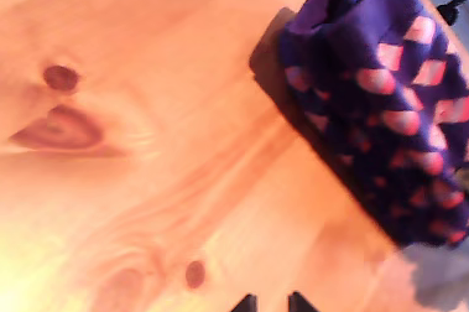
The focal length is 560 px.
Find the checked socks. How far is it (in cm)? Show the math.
Position in the image: (394, 108)
Opposite edges: (334, 153), (460, 59)
Span in pixels = √((460 − 334)² + (153 − 59)²) = 157 px
Actual span ≈ 9.0 cm
Depth = focal length × actual span / span in pixels = 560 × 9.0 / 157 = 32.1 cm
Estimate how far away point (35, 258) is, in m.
0.226
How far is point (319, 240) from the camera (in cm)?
32.2
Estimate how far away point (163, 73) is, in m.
0.294
